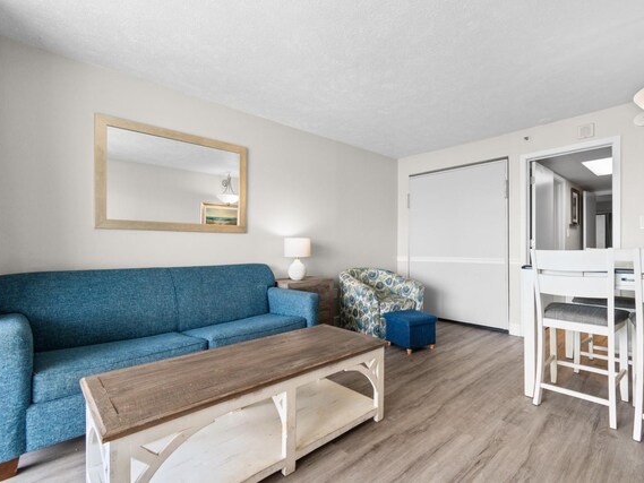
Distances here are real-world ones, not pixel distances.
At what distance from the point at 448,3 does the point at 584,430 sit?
8.27 ft

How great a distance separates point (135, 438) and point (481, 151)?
170 inches

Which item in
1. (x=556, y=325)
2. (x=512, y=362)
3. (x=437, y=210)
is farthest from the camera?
(x=437, y=210)

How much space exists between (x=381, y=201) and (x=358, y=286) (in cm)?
173

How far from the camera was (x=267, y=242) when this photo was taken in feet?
11.4

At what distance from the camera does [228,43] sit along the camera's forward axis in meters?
2.19

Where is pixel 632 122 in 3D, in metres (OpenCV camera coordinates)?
(2.91, -1.11, 2.87)

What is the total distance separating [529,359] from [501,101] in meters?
2.27

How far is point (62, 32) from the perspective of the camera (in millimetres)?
2129

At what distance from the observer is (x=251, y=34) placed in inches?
82.6

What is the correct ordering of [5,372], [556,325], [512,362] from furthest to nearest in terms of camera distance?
[512,362], [556,325], [5,372]

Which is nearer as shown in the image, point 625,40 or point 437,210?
point 625,40

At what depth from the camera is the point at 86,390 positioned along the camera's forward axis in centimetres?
134

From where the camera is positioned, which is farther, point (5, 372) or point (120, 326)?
point (120, 326)

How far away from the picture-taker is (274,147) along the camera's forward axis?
11.6 feet

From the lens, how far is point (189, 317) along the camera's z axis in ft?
8.46

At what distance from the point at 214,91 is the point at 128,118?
725 millimetres

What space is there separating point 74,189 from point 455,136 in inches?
152

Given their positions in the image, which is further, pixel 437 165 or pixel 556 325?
pixel 437 165

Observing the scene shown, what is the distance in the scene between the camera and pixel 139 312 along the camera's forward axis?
7.78 feet

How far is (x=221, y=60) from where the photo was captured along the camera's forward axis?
240 centimetres

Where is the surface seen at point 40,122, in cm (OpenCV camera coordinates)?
(-194, -82, 231)

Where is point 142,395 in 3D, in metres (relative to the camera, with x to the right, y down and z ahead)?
(-0.69, 0.60, 1.28)
